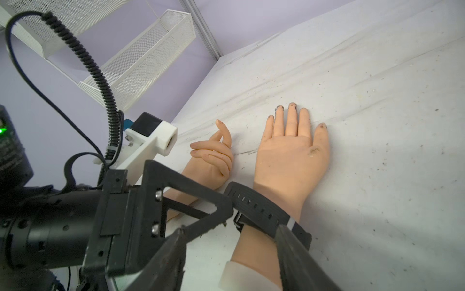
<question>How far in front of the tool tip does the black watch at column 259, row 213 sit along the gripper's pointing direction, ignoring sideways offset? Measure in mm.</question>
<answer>about 42 mm</answer>
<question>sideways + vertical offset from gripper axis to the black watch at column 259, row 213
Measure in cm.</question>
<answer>2.6 cm right, 3.1 cm down</answer>
